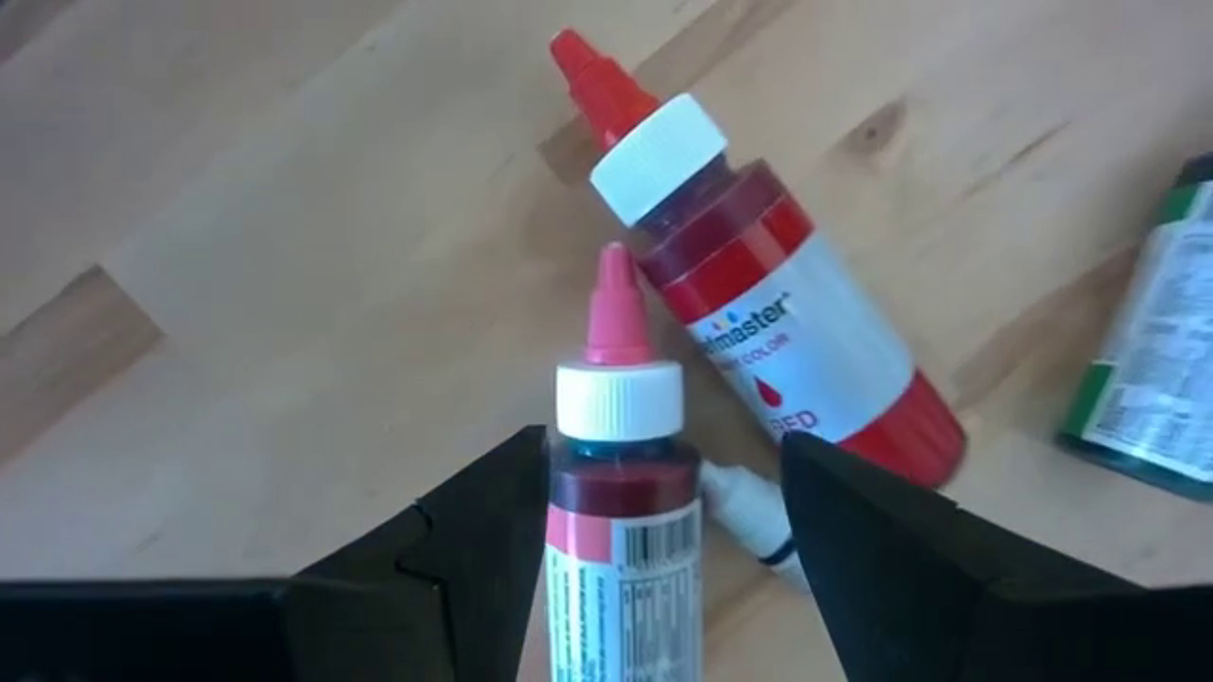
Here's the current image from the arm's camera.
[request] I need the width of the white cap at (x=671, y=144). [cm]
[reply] 1.4cm
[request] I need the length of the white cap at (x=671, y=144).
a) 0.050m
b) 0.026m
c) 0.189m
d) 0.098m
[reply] b) 0.026m
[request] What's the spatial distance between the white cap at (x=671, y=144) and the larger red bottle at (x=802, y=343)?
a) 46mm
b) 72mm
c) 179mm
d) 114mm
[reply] a) 46mm
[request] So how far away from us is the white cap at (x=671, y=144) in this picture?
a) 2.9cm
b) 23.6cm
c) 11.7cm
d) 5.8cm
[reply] c) 11.7cm
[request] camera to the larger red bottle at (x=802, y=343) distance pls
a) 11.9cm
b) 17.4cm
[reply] a) 11.9cm
